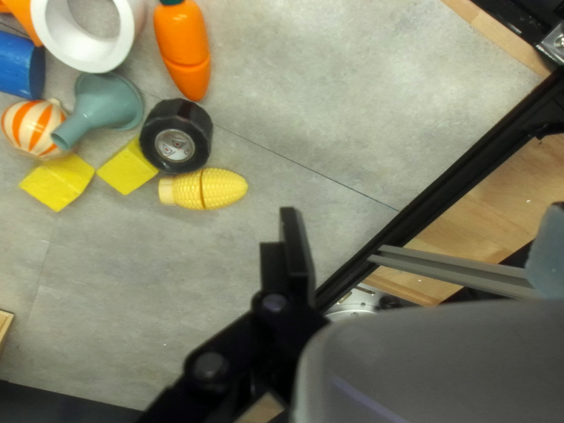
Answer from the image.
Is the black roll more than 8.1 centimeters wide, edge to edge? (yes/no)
No.
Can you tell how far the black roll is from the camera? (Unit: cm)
By my estimate, the black roll is 32.2 centimeters from the camera.
